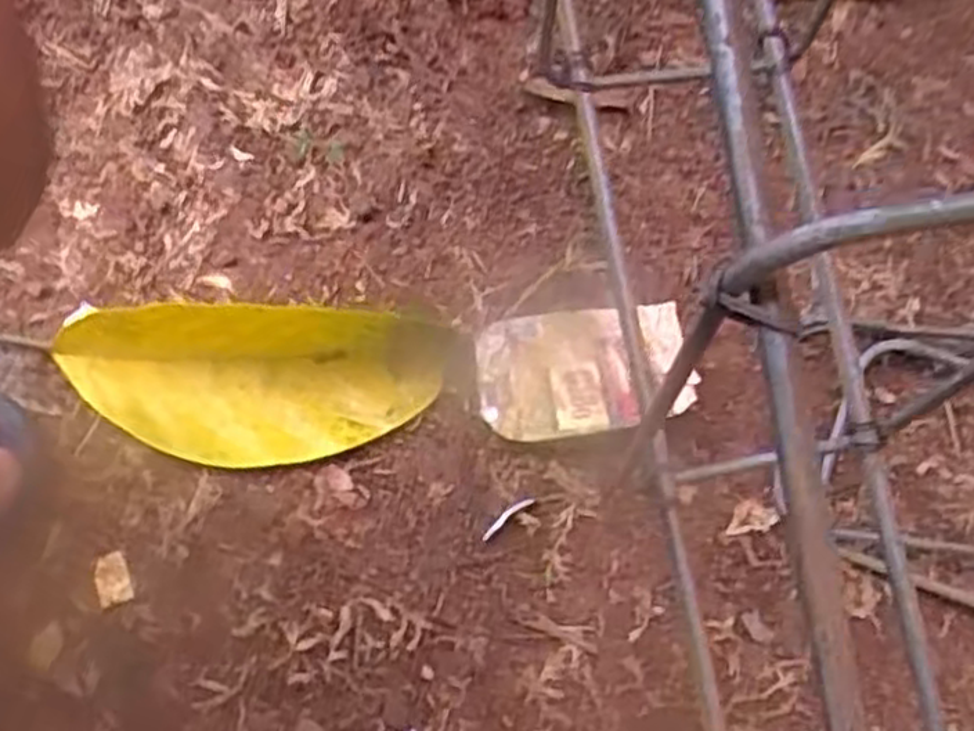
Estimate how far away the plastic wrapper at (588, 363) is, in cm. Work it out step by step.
Edges: (476, 367), (682, 343)
Real size ≈ 10.5 cm
Size in the image = √((682 − 476)² + (367 − 343)²) = 207 px
Focal length ≈ 1000 px
Distance = focal length × real size ÷ size in the image = 1000 × 10.5 ÷ 207 = 50.7 cm
